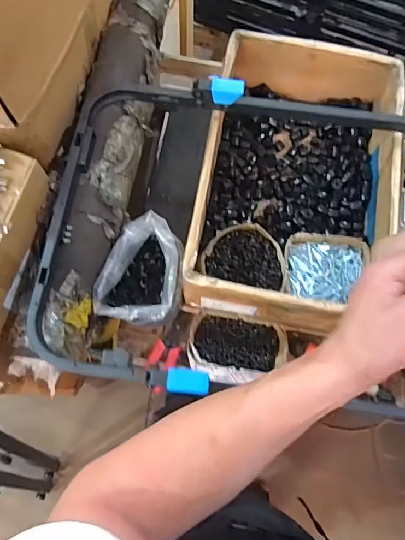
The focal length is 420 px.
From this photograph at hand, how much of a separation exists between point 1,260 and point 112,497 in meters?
0.399

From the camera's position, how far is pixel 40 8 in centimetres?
59.5

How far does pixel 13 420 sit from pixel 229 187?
97.7cm

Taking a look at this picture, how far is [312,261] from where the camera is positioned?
2.642 ft

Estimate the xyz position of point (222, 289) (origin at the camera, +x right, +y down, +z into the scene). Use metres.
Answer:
(0.033, 0.032, 0.692)

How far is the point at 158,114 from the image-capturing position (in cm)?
102.7

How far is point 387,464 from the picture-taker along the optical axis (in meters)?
1.216

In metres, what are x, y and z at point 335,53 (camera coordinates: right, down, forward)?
(0.263, -0.429, 0.819)

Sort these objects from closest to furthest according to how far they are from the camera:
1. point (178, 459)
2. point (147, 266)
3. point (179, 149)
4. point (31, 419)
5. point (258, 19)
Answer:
point (178, 459), point (147, 266), point (179, 149), point (31, 419), point (258, 19)

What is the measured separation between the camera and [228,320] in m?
0.818

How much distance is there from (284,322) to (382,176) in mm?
338

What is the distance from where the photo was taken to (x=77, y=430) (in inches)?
53.41

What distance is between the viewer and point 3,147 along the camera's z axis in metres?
0.644

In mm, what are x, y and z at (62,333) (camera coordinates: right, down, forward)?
(-216, 97, 654)

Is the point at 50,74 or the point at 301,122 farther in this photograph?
the point at 301,122

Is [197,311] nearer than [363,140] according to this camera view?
Yes

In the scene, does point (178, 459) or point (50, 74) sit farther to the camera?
point (50, 74)

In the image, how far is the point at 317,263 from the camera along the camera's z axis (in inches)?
31.66

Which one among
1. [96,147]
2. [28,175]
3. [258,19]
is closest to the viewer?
[28,175]

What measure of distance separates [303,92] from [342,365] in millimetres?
757

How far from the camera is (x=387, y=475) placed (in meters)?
1.228

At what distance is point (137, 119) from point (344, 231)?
0.461m

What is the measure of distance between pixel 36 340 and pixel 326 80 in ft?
2.494
